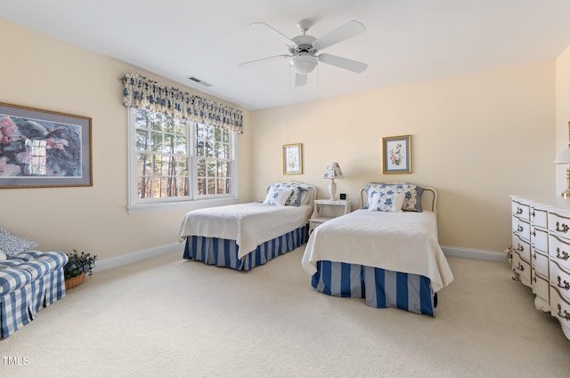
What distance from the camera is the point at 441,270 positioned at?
2051 mm

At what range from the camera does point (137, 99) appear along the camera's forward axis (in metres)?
3.44

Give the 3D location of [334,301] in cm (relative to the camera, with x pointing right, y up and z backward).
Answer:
(46, -104, -240)

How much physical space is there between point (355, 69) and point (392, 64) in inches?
42.3

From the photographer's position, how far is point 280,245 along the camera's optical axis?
12.7 feet

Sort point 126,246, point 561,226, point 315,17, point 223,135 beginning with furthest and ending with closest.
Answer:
point 223,135
point 126,246
point 315,17
point 561,226

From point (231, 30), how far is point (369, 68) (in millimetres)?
1883

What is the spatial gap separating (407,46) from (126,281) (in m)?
4.05

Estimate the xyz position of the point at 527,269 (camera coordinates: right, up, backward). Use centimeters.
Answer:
(221, -73, -237)

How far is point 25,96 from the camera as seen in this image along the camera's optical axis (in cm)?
260

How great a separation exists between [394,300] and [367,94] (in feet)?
10.9

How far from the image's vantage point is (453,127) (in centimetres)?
375

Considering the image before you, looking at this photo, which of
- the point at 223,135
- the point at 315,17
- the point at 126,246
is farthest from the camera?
the point at 223,135

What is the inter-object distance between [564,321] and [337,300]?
1513 mm

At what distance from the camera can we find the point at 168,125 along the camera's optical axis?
13.1 feet

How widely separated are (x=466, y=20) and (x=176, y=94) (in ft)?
11.9

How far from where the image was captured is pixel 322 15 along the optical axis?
7.68 ft

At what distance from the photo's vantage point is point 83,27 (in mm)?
2566

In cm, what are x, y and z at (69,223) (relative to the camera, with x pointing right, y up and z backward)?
(-242, -39, -292)

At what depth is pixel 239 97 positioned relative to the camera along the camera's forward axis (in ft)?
15.4

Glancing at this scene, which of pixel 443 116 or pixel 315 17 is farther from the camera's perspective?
pixel 443 116

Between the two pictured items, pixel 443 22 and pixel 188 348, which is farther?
pixel 443 22

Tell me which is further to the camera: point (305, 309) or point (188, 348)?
point (305, 309)
